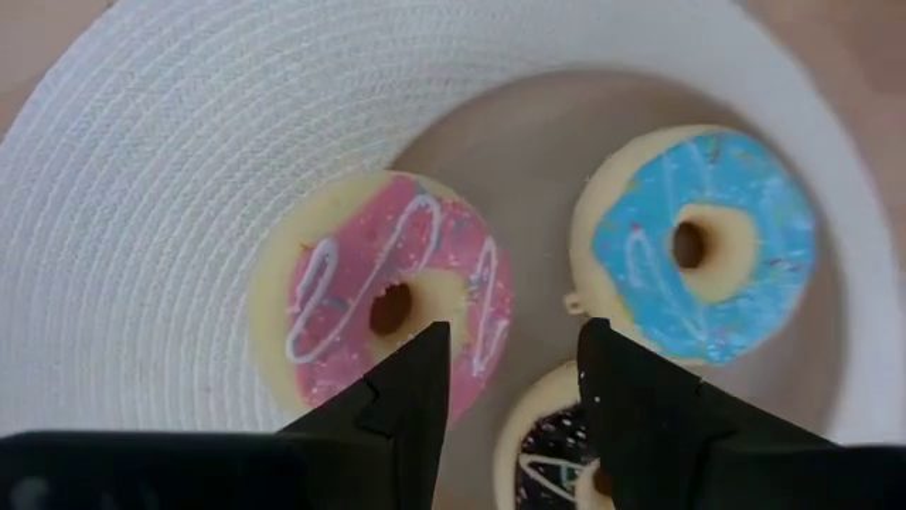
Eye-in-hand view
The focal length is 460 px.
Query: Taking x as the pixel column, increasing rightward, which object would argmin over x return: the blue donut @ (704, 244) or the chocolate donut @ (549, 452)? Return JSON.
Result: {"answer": "the chocolate donut"}
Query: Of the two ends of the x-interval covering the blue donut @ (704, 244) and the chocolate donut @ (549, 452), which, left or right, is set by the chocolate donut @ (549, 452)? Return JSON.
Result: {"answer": "left"}
